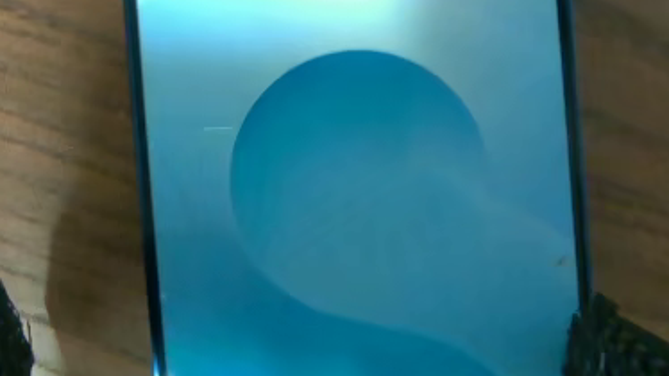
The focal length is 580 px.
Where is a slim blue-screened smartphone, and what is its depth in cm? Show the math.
Pixel: (351, 34)
Opposite edges: (142, 190), (579, 160)
Apparent span = sqrt((579 - 142)^2 + (190 - 160)^2) = 438 px
Physical span ≈ 7.5 cm
Distance from the camera = focal length * physical span / apparent span = 580 * 7.5 / 438 = 9.9 cm
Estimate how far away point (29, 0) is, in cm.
10.9
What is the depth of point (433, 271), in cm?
9.7
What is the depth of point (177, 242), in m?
0.100
